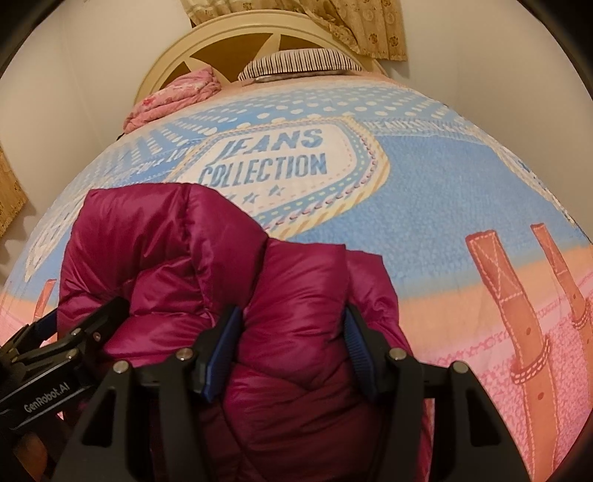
In this image, which is closer: pixel (365, 362) or pixel (166, 242)?
Pixel (365, 362) is nearer.

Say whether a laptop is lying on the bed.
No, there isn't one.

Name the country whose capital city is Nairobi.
Kenya

Quick check: how far is pixel (457, 119) from pixel (166, 242)? [centimetres] Roughly is fine.
Around 67 cm.

What's the camera depth reading for pixel (326, 384)? [centimetres] Roughly is fine.
Estimated at 8 cm.

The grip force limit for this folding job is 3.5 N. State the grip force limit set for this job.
The grip force limit is 3.5 N.

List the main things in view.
Puffy maroon garment, two black grippers, bed with printed bedspread, striped pillow, pink folded fabric, headboard, patterned curtains

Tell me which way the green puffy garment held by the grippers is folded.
The puffy garment in the grippers is maroon, not green.

depth of the jacket located at (166, 241)
[centimetres] Roughly is fine.
The camera is 11 cm from the jacket located at (166, 241).

